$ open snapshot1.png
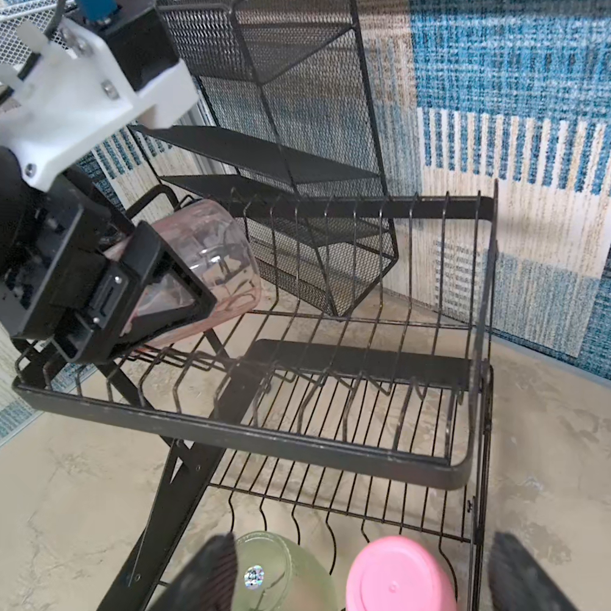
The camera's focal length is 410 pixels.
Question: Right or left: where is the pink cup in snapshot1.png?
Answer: right

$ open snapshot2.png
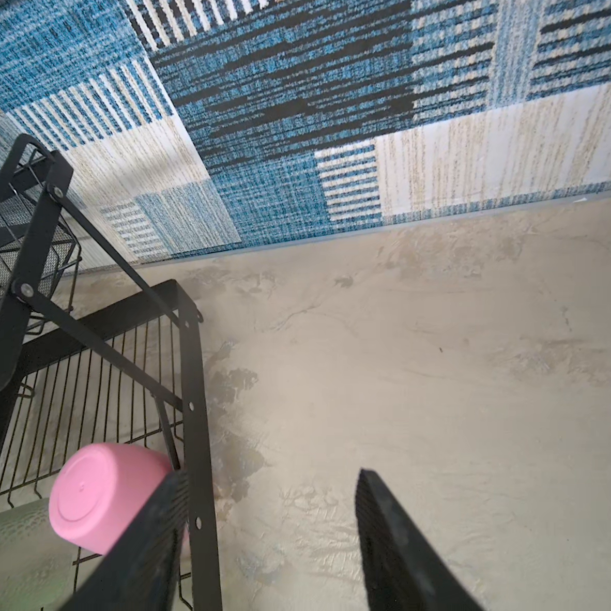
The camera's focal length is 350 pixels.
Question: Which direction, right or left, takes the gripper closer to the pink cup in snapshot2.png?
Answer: left

